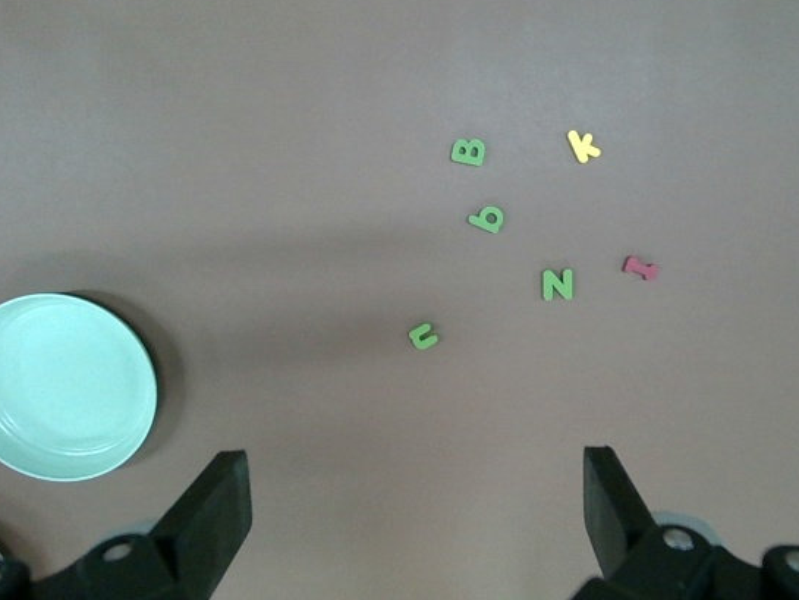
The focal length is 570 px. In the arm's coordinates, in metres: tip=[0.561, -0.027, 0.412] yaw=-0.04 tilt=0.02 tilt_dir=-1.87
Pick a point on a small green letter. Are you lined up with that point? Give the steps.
Small green letter: pixel (550, 283)
Going straight down, the gripper lands at: (442, 252)
Error right in the image ≈ 0.109 m
Error up in the image ≈ -0.033 m
Image right, in the arm's axes = (cos(yaw), sin(yaw)) = (cos(-0.04), sin(-0.04)) = (0.999, -0.040)
Image up, in the arm's axes = (-sin(yaw), cos(yaw)) = (0.040, 0.999)
Move = error right · image right + error up · image up = 0.109 · (0.999, -0.040) + (-0.033) · (0.040, 0.999) = (0.108, -0.037) m
Target = tip + move = (0.561, -0.027) + (0.108, -0.037) = (0.669, -0.064) m
Distance to move = √(0.108² + (-0.037)²) = 0.114 m
Lined up (within 0.02 m)? 0.114 ≥ 0.02, so no
